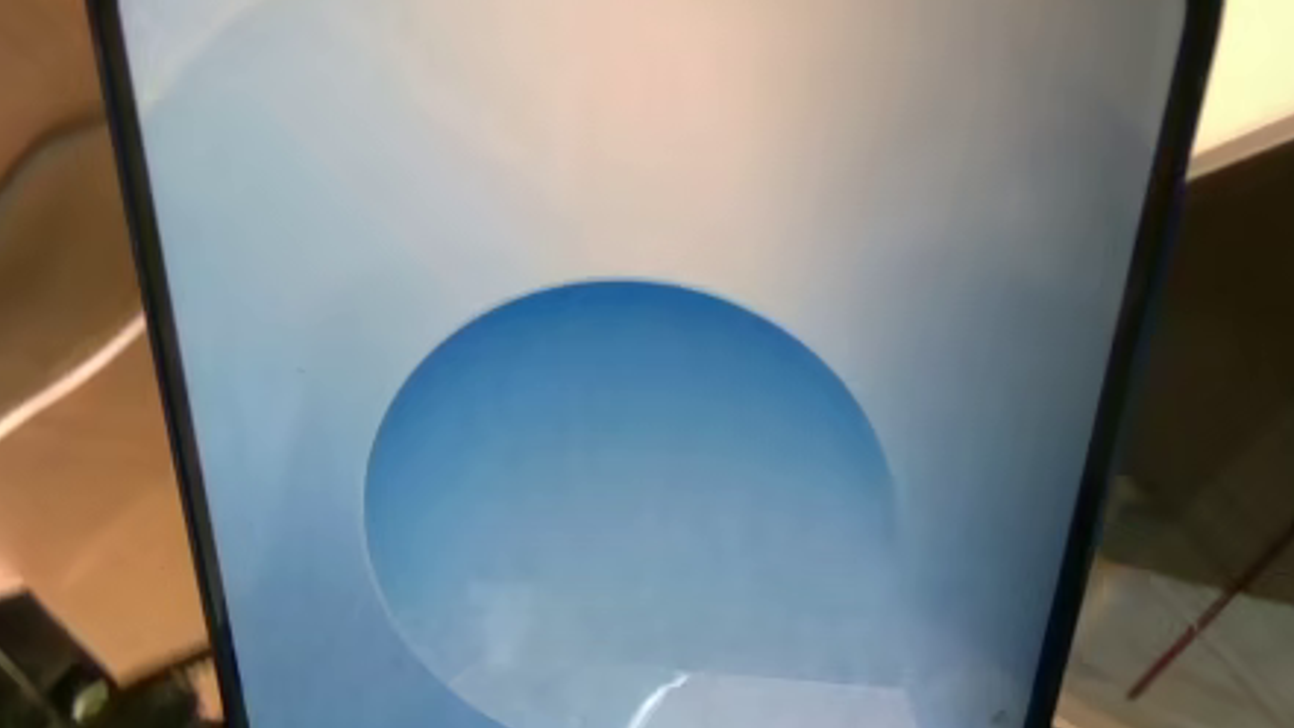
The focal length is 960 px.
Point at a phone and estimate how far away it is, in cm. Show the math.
Position in the image: (649, 206)
Edge pixels: (174, 440), (1110, 440)
Size in the image = 1110 − 174 = 936 px
Actual size ≈ 7.8 cm
Distance from the camera = focal length × actual size ÷ size in the image = 960 × 7.8 ÷ 936 = 8.0 cm
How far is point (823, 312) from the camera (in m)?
0.076
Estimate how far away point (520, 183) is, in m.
0.073
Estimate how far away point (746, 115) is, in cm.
7.0
